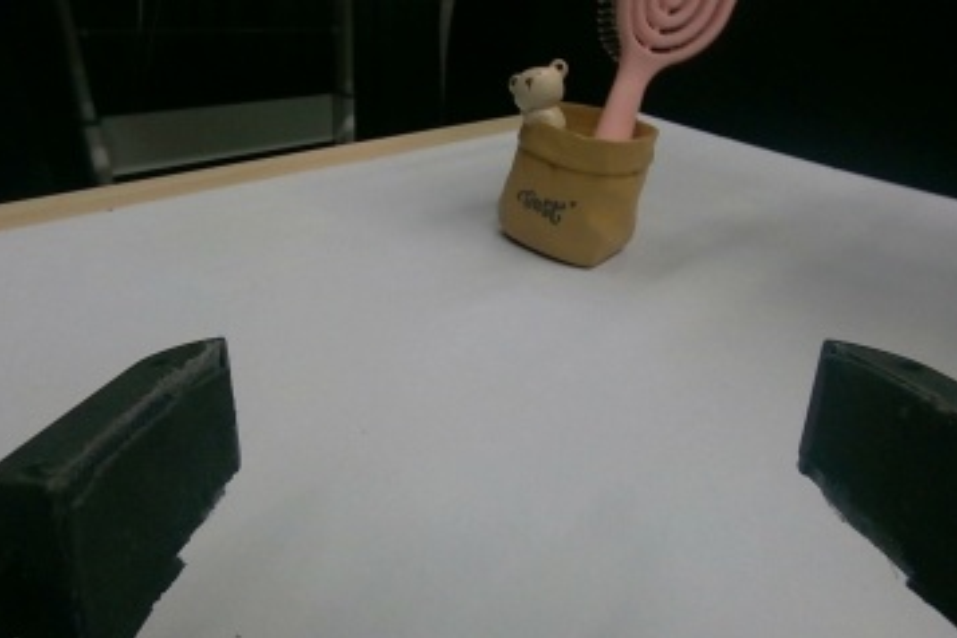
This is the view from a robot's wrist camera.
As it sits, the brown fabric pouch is 7.3 cm tall.
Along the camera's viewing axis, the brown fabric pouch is 32.3 cm out.
